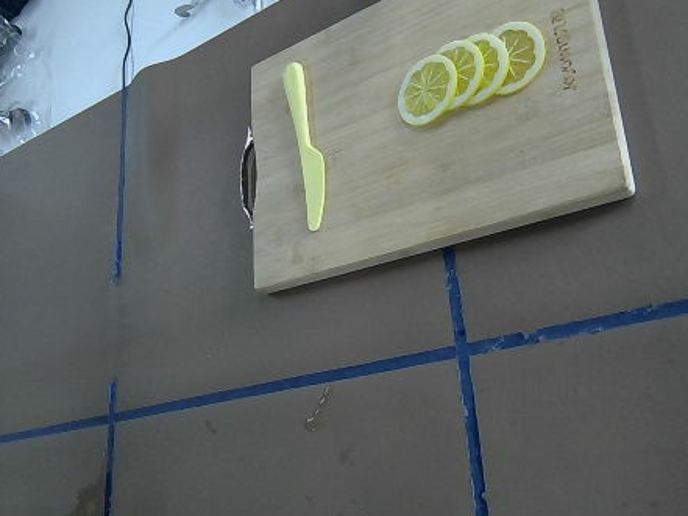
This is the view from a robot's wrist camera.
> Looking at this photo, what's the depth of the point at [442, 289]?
around 560 millimetres
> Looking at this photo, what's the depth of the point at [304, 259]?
around 626 millimetres
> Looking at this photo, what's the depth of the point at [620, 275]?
around 486 millimetres
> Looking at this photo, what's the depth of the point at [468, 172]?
around 554 millimetres
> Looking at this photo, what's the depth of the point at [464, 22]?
around 591 millimetres
